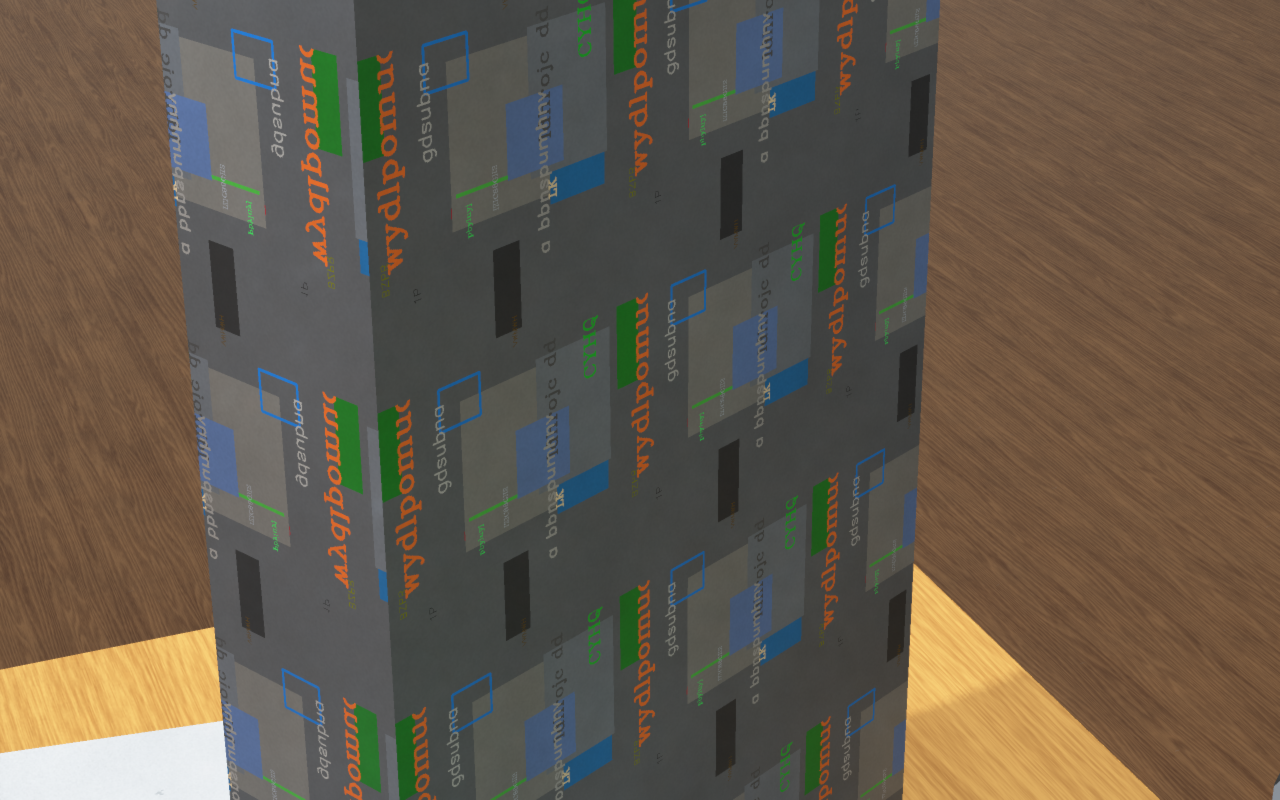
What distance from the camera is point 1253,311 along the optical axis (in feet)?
11.066

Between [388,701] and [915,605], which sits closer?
[388,701]

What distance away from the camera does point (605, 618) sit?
554 millimetres

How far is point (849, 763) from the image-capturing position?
2.149 feet

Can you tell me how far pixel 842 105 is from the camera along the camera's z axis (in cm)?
56.7

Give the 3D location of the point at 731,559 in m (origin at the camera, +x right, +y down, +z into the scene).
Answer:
(0.022, 0.038, 0.585)

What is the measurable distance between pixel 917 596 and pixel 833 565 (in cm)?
21.1

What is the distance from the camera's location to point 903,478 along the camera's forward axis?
63.5 centimetres

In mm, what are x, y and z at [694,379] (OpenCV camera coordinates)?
(12, -5, 554)

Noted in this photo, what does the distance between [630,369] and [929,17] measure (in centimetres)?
12.0

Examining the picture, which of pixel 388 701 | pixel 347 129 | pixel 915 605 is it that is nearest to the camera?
pixel 347 129

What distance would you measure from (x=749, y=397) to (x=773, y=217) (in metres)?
0.043

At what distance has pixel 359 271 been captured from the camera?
1.533ft

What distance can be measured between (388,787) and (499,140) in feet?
0.456

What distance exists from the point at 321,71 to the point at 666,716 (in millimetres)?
197

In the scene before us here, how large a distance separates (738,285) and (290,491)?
11.6 cm

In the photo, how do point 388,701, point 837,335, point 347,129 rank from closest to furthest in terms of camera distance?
point 347,129
point 388,701
point 837,335

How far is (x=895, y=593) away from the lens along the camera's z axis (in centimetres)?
64.8

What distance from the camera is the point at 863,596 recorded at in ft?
2.088

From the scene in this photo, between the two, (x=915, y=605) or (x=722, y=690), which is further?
(x=915, y=605)

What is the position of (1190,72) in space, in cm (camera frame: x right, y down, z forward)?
(96.6, -57.5, 433.1)

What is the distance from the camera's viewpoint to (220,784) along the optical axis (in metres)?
0.724

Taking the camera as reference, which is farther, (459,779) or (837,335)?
(837,335)
